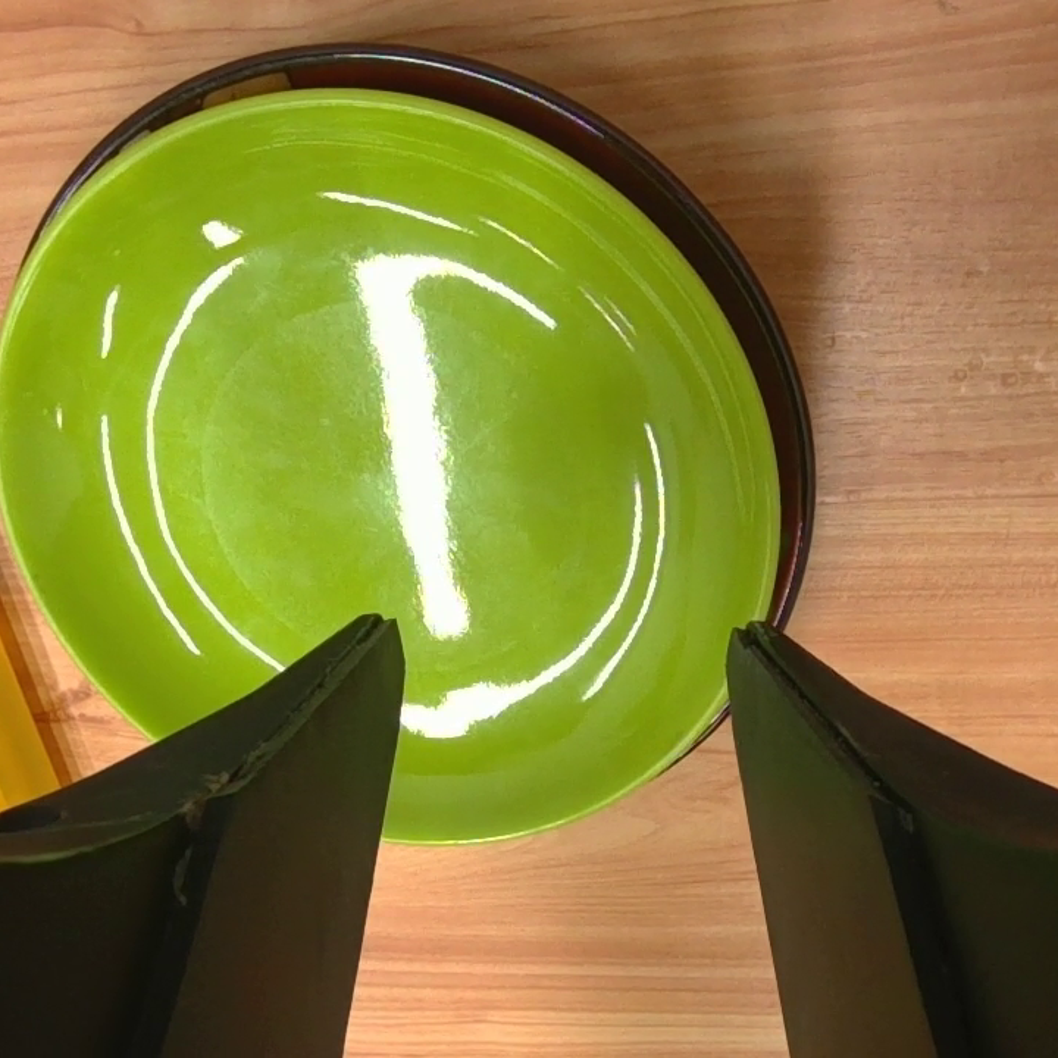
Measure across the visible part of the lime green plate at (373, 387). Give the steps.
Physical size ≈ 14.1 cm
Edges: (15, 294), (759, 616)
Size in pixels = √((759 − 15)² + (616 − 294)²) = 811 px
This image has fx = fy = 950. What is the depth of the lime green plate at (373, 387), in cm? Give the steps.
Distance = focal length × physical size ÷ size in pixels = 950 × 14.1 ÷ 811 = 16.5 cm
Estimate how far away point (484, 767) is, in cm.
20.3
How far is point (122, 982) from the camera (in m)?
0.06
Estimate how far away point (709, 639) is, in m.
0.18
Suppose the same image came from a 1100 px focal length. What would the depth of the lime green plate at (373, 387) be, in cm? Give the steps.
Distance = focal length × physical size ÷ size in pixels = 1100 × 14.1 ÷ 811 = 19.1 cm
